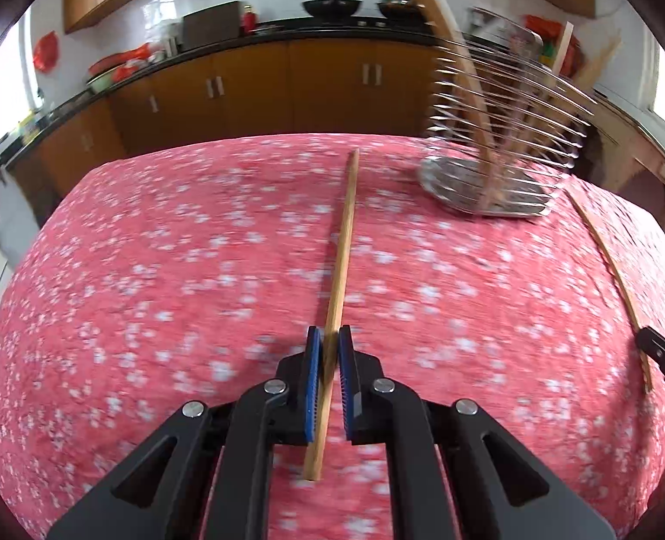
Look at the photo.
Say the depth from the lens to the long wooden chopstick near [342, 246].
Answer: 0.162 m or so.
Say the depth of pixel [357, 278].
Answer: 0.154 m or so.
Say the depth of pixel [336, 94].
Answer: 1.063 m or so.
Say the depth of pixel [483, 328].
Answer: 0.132 m or so.
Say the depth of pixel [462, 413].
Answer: 0.063 m or so.
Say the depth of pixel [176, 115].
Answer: 1.090 m or so.
